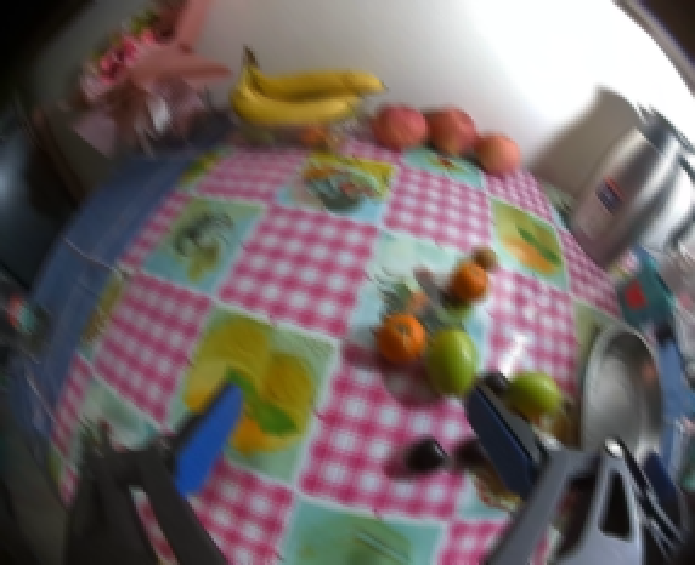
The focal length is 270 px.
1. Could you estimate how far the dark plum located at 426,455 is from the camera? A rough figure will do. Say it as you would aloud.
six inches
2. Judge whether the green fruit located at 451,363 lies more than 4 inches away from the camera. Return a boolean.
true
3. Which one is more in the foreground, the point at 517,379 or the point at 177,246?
the point at 517,379
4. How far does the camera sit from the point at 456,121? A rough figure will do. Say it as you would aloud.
twelve inches
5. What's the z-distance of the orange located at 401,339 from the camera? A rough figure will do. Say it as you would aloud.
seven inches
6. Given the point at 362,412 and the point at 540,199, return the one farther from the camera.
the point at 540,199
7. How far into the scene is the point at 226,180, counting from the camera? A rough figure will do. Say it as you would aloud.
eleven inches
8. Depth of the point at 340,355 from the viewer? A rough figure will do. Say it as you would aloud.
eight inches
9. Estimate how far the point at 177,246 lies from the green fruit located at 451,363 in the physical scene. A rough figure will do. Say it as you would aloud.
eleven inches
